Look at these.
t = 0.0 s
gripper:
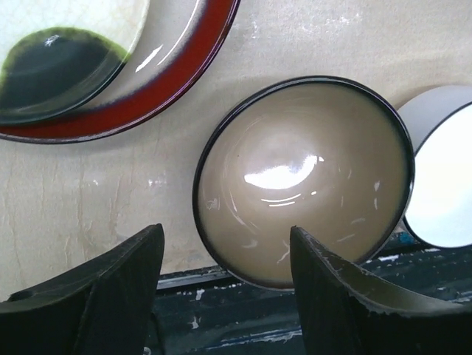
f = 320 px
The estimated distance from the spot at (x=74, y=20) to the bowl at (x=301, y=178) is 17.1 centimetres.
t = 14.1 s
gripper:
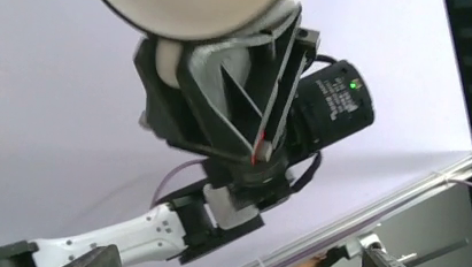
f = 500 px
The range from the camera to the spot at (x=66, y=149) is 77.5 centimetres.
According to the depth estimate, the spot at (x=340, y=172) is 90.3 centimetres from the camera.
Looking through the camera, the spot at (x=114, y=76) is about 78.2 centimetres away.
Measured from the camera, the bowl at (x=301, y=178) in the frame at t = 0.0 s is 24.0 centimetres away.
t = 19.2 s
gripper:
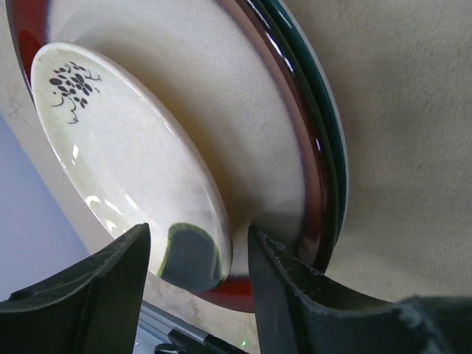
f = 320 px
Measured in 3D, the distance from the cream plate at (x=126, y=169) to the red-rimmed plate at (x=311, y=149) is 12.1 centimetres.
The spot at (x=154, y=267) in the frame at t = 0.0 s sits 12.8 centimetres from the camera.
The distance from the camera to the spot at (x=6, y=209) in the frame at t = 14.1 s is 76.2 centimetres.
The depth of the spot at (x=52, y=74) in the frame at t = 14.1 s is 75.8 centimetres.
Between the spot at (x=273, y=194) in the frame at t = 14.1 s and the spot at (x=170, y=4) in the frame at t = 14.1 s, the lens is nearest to the spot at (x=170, y=4) in the frame at t = 14.1 s.
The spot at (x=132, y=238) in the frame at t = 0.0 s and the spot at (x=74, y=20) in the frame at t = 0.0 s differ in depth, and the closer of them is the spot at (x=132, y=238) in the frame at t = 0.0 s.
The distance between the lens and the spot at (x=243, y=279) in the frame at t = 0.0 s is 18.2 centimetres.
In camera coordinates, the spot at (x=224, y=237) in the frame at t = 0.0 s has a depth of 18.8 centimetres.
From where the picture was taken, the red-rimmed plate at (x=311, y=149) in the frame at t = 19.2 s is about 10.1 centimetres away.
